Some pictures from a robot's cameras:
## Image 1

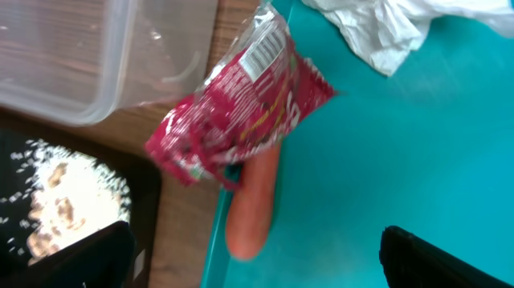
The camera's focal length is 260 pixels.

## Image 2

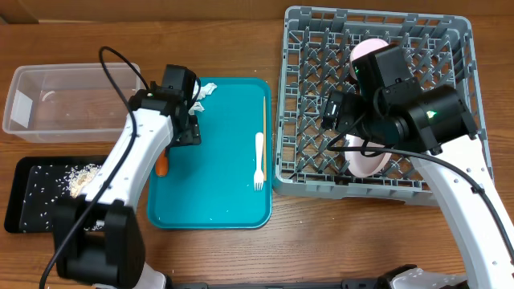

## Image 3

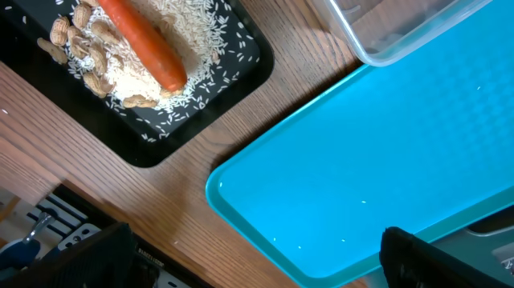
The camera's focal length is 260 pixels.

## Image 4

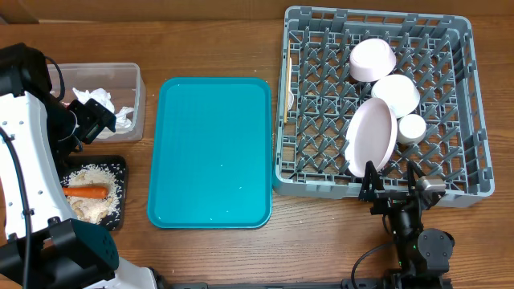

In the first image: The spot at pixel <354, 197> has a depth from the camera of 18 cm.
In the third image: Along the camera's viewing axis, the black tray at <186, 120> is 29 cm out.
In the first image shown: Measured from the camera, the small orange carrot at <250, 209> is 18 cm away.
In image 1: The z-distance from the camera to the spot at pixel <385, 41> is 14 cm.
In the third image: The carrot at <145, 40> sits 22 cm from the camera.
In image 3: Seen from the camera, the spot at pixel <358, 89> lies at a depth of 29 cm.
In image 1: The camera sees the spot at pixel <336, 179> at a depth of 18 cm.
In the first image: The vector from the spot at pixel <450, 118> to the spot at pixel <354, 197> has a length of 7 cm.
